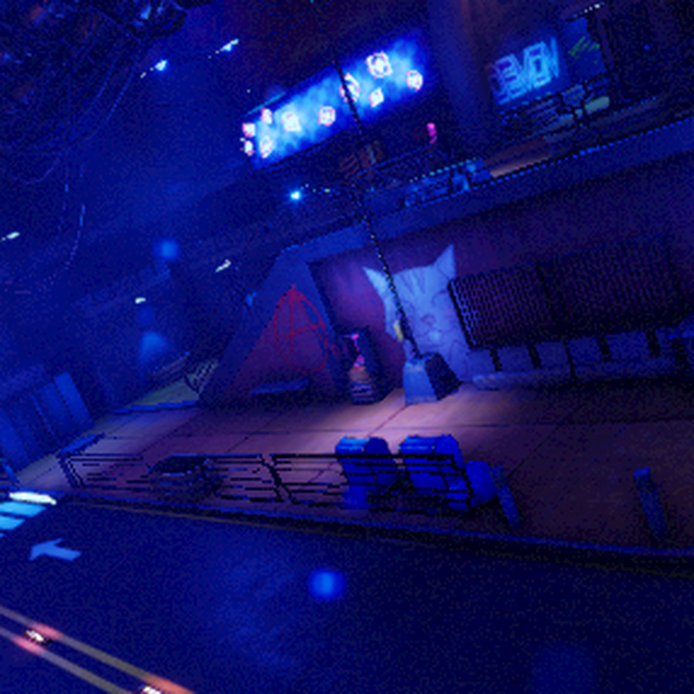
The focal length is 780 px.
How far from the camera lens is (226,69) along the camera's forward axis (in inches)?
1555

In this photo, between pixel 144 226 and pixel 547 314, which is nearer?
pixel 547 314

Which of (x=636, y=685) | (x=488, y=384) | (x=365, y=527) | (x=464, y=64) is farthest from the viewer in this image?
(x=464, y=64)

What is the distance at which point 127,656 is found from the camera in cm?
1354

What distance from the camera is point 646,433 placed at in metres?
14.5

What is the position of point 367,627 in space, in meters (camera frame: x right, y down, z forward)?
(0.25, 4.38, 11.98)

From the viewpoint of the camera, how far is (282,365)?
24613 millimetres

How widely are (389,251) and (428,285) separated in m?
1.34

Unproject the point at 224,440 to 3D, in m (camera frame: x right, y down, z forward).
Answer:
(-3.90, 2.94, 23.55)

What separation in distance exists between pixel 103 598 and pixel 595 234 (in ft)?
42.5

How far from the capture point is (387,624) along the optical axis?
11878mm

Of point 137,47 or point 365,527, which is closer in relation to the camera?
point 365,527

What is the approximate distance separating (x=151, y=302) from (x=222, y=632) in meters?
24.7

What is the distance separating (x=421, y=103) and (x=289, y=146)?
7830 mm

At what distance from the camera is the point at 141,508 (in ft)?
68.7

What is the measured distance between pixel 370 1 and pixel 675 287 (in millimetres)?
22324

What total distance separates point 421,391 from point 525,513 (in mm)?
7122

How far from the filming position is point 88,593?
16.8 metres

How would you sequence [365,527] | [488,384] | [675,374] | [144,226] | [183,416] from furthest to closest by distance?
[144,226] → [183,416] → [488,384] → [675,374] → [365,527]

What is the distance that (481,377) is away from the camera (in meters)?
19.4

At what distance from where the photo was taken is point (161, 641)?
13625 millimetres

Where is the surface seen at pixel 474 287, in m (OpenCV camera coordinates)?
(2.86, -1.34, 19.24)

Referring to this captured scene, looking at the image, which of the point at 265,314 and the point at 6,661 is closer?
the point at 6,661
